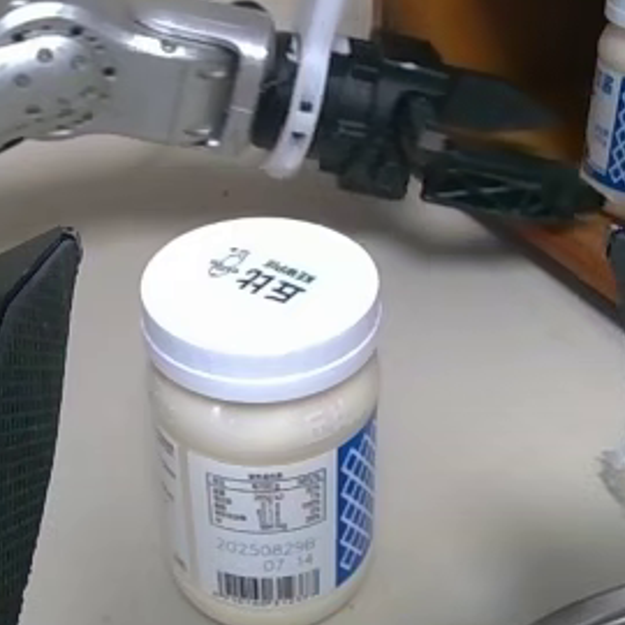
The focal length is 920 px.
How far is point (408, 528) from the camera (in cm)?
24.9
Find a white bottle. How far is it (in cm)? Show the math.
Pixel: (260, 304)
Opposite edges: (156, 424), (373, 424)
Apparent span = 373 - 156 = 217 px
Real span ≈ 4.9 cm
Distance from the camera = focal length * real span / apparent span = 920 * 4.9 / 217 = 20.8 cm
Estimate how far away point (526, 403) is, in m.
0.29
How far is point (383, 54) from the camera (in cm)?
33.4
